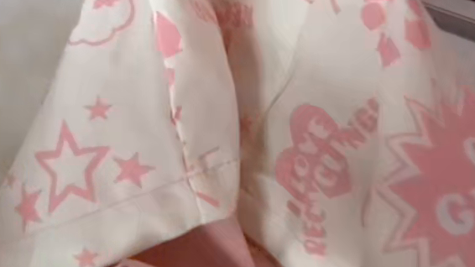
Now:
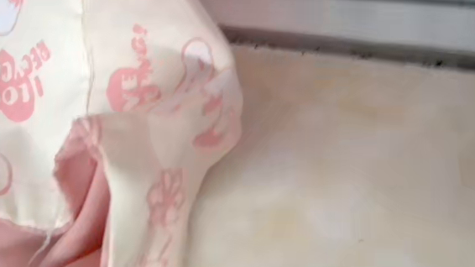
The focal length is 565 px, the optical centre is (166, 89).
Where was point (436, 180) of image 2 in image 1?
out of view
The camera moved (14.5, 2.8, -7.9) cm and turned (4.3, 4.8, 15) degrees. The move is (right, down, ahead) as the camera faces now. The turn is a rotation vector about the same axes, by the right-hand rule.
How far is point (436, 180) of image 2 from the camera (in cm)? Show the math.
Same point in image 1: out of view, so can't triangulate
Depth by eye ≈ 21.2 cm
